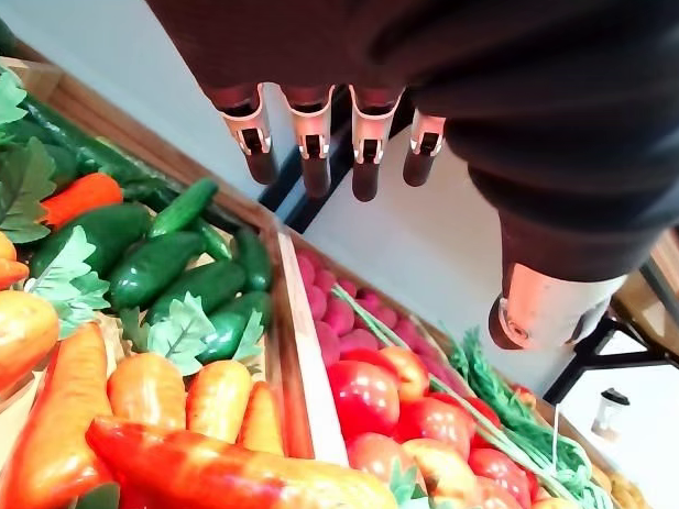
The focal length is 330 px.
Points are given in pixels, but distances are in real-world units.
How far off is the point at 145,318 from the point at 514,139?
0.849 ft

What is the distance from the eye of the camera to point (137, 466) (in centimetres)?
12.9

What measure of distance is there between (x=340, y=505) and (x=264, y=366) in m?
0.175

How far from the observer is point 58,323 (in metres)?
0.182

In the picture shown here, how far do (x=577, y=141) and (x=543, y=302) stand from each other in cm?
7.9

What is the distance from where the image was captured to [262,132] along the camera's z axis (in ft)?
0.444

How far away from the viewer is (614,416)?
0.967m

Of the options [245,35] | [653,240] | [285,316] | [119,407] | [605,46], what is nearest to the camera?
[605,46]

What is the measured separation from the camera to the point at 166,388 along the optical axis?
18.4 cm

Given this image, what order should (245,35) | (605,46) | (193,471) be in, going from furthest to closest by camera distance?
(193,471), (245,35), (605,46)

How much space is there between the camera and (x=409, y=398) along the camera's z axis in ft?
1.162

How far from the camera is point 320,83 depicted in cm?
8.1

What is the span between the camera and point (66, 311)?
196mm

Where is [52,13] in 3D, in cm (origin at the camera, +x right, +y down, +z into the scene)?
(-42.5, -35.6, 51.1)

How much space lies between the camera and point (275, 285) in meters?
0.412

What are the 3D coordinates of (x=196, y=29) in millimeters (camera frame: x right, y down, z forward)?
(-30, -47, 72)

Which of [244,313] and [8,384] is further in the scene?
[244,313]

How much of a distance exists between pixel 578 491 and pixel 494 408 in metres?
0.143

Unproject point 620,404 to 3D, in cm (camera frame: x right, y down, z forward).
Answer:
(85.6, 45.6, 97.1)

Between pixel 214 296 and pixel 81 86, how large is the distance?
0.423 metres

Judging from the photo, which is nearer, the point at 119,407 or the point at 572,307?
the point at 572,307

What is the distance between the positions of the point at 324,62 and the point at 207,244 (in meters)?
0.376

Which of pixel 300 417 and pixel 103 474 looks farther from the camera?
pixel 300 417
